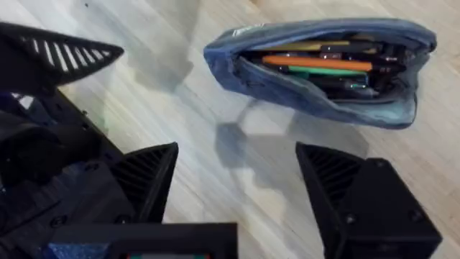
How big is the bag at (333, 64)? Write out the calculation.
Real span ≈ 23.3 cm
Edges: (206, 46), (417, 77)
Span in pixels = √((417 − 206)² + (77 − 46)²) = 213 px
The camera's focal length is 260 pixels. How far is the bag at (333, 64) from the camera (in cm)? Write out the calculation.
Depth = focal length × real span / span in pixels = 260 × 23.3 / 213 = 28.4 cm
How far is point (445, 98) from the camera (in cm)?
29.7
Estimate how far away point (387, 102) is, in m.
0.263
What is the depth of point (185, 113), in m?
0.373
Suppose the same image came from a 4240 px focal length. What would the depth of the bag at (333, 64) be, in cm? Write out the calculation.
Depth = focal length × real span / span in pixels = 4240 × 23.3 / 213 = 463.8 cm
